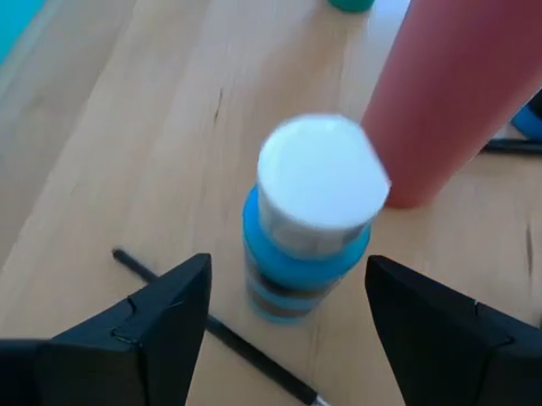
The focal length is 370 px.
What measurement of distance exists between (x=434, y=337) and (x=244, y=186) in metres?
0.123

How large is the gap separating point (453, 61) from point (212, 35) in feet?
0.533

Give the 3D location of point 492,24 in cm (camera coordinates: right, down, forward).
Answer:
(5.7, -4.6, 9.7)

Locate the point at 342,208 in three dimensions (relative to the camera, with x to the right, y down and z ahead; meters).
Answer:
(0.013, 0.001, 0.069)

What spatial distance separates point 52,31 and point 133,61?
0.061m

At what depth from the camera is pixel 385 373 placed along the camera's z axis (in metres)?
0.149

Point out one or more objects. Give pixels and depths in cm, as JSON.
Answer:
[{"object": "thin dark paintbrush", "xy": [217, 332], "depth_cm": 15.0}, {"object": "small blue paint bottle", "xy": [309, 220], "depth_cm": 6.8}, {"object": "taller pink bottle", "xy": [477, 91], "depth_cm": 11.4}]

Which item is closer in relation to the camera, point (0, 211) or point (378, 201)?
point (378, 201)

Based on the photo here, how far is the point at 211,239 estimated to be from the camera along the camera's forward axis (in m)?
0.169

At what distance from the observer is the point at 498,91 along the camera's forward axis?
112mm

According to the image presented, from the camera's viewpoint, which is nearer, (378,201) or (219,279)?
(378,201)

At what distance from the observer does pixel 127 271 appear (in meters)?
0.160

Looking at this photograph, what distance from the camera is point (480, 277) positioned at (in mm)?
170

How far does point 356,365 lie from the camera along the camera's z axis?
0.149 meters

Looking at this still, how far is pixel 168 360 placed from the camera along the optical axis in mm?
69

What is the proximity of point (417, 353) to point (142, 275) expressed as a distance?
11.8cm

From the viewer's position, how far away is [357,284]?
164 mm

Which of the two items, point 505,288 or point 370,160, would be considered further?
point 505,288
